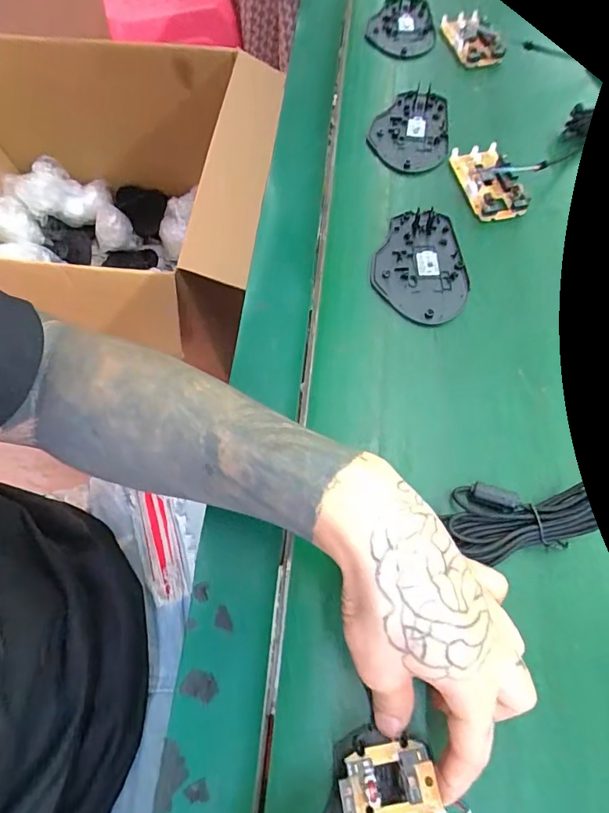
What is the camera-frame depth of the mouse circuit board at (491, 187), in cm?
40.3
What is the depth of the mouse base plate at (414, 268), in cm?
37.1
